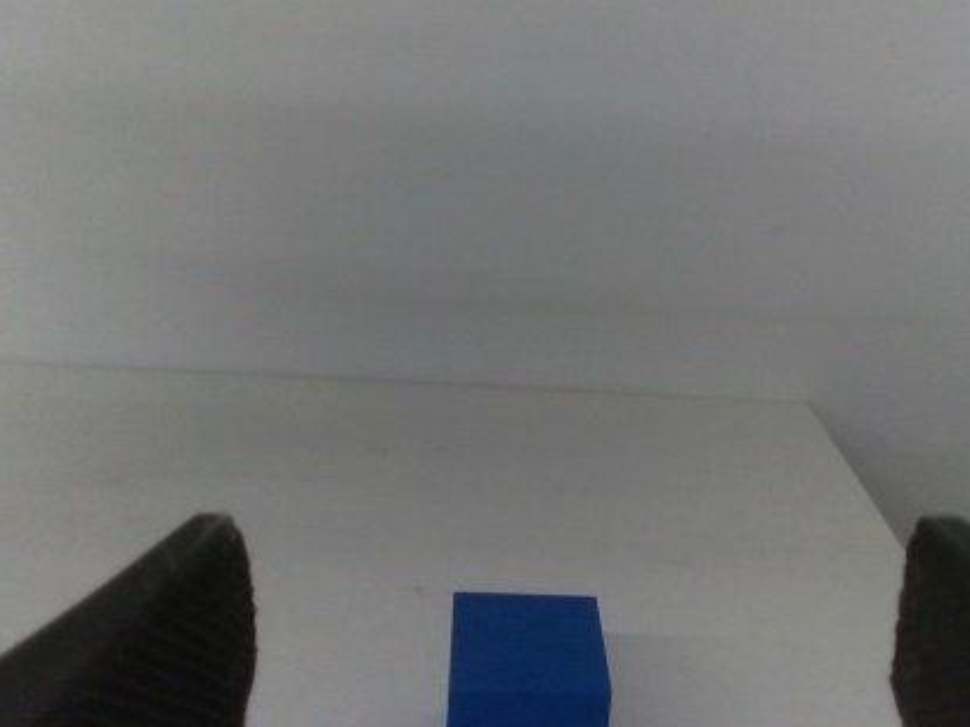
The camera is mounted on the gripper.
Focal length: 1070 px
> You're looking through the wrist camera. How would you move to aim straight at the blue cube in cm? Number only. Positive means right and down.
-0.6, 15.3
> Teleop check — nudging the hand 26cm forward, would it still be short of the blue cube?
No.
